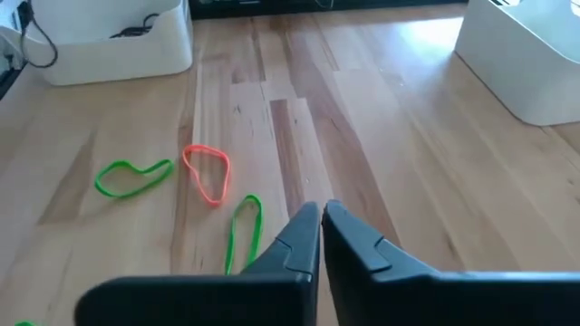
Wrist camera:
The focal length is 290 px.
### The gripper must shift which way to line up with the smooth white plastic tub at pixel [518, 41], left or right?
1) right
2) left
1

### Compute the depth of the smooth white plastic tub at pixel [518, 41] in camera coordinates.
1) 533 mm
2) 312 mm
3) 1556 mm
4) 910 mm
2

### What is the up/down distance the TCP must travel in the tool frame to align with the smooth white plastic tub at pixel [518, 41]?
1) 69 mm up
2) 69 mm down
1

